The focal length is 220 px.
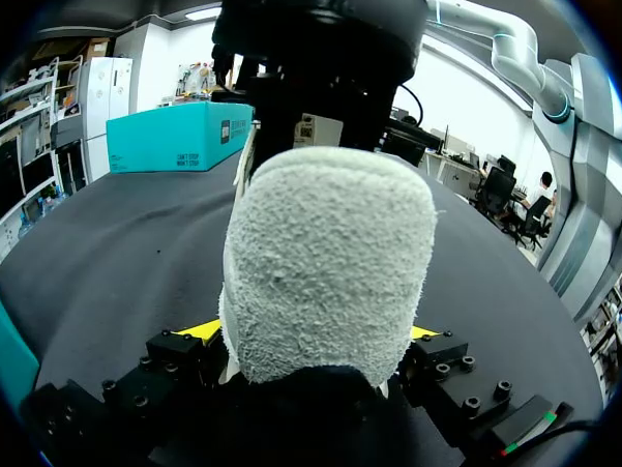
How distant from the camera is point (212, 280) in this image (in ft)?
0.517

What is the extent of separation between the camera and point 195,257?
0.176m

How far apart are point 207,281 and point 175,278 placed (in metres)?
0.029

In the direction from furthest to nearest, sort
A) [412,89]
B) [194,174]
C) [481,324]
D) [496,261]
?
1. [412,89]
2. [194,174]
3. [496,261]
4. [481,324]

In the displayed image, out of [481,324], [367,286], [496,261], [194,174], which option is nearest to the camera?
[367,286]

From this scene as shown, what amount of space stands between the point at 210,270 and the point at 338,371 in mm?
145

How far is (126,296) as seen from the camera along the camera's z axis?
0.395 ft

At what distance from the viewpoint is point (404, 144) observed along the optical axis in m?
1.866

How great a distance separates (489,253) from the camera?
270mm

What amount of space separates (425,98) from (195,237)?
3701 millimetres

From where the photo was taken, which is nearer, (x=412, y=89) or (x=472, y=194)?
(x=412, y=89)

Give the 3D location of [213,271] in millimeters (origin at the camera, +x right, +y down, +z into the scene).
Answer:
(-80, 31, 165)

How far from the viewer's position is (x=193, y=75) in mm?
2322

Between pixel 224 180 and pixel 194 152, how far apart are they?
101mm

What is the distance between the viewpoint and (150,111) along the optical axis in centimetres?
29.9

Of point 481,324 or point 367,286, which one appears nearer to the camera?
point 367,286

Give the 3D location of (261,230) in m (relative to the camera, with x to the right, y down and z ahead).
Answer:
(-0.012, -0.001, 0.053)

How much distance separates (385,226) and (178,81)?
389.9 cm

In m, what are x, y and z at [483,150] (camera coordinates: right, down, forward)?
(3.227, -1.573, 2.917)

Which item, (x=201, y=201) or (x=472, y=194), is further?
(x=472, y=194)

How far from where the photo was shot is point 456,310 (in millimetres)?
161

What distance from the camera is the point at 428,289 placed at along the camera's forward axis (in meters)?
0.183

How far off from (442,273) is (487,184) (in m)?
3.281
